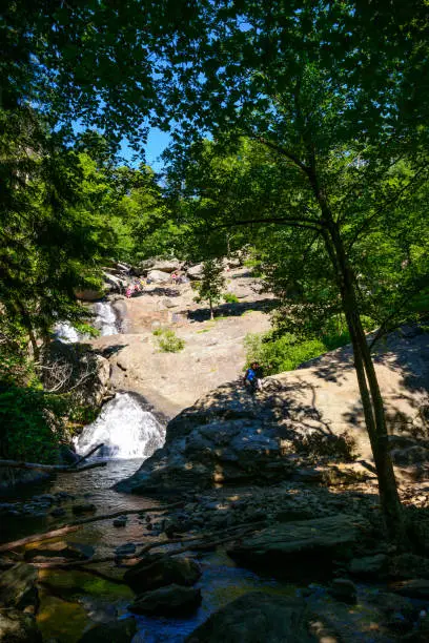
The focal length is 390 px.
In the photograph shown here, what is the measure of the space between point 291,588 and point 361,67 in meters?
6.15

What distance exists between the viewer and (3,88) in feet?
18.7

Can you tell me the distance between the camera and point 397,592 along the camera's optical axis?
4.46m

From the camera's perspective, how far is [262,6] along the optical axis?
13.5 feet

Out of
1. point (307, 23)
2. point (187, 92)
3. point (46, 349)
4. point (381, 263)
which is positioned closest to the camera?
point (307, 23)

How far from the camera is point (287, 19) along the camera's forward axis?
4.02 m

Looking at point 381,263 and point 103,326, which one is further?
point 103,326

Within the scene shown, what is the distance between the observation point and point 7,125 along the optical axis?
682 cm

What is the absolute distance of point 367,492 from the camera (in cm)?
884

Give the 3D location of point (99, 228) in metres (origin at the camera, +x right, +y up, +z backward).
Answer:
(-8.05, 6.51, -27.44)

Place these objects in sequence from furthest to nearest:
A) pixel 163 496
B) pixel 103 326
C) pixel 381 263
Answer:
pixel 103 326
pixel 163 496
pixel 381 263

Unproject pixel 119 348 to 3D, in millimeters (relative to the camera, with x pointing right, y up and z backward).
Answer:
(-6424, -1810, -26484)

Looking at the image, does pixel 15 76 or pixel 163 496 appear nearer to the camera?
pixel 15 76

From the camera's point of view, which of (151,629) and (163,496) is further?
(163,496)

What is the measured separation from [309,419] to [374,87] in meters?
8.53

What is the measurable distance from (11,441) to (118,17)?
11.2 metres

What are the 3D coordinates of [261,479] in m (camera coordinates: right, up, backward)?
(1.19, -4.04, -10.01)

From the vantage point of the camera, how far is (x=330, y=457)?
1030cm

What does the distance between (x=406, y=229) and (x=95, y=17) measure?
5.03 meters

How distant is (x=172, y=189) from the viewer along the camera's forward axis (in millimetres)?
6234

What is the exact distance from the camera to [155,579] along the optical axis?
4.73 m

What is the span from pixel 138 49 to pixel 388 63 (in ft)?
9.47

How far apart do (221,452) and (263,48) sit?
8.92 meters
